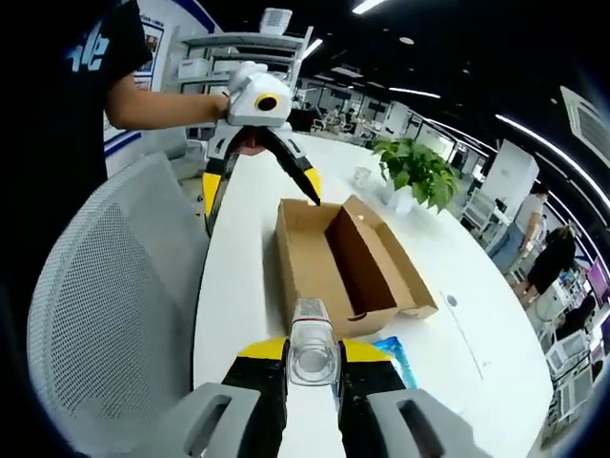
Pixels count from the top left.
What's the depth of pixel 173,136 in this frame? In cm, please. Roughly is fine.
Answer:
Looks like 120 centimetres.
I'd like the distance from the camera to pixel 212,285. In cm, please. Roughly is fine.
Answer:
Maybe 33 centimetres.
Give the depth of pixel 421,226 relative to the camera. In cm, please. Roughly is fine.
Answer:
Approximately 74 centimetres.
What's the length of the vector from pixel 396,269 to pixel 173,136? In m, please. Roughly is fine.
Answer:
~1.83 metres
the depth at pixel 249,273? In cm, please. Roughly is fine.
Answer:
Somewhere near 37 centimetres.
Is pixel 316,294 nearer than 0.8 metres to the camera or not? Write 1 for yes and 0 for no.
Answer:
1
